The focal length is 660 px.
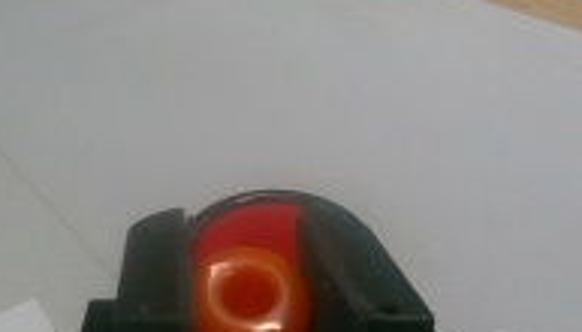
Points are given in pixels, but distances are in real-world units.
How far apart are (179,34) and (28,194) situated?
158 millimetres

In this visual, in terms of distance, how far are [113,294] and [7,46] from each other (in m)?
0.214

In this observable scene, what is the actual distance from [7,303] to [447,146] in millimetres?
191

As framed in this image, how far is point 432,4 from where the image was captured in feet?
1.381

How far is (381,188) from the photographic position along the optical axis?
26.8cm

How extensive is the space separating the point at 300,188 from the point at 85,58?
0.159 m

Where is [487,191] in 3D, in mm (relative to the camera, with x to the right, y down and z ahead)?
(75, 11, 270)

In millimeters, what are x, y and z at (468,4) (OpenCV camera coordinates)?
(103, -95, 422)

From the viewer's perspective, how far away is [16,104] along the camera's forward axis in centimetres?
31.2

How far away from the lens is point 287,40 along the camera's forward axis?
376 millimetres

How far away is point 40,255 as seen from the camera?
0.226 metres

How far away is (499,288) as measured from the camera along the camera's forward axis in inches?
8.87

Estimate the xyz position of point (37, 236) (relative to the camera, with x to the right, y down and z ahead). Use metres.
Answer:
(-0.095, 0.026, 0.234)

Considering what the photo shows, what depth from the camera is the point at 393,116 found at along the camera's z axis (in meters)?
0.313

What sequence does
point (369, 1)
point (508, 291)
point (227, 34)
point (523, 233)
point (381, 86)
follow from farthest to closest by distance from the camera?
1. point (369, 1)
2. point (227, 34)
3. point (381, 86)
4. point (523, 233)
5. point (508, 291)

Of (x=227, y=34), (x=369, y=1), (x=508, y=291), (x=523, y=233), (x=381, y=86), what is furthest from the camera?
(x=369, y=1)

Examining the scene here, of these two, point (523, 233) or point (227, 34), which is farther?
point (227, 34)

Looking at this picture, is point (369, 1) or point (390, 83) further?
point (369, 1)

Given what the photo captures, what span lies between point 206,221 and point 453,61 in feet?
0.620

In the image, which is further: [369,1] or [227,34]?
[369,1]

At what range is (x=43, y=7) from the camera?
16.05 inches

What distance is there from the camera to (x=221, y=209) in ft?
0.753

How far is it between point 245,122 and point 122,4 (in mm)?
160
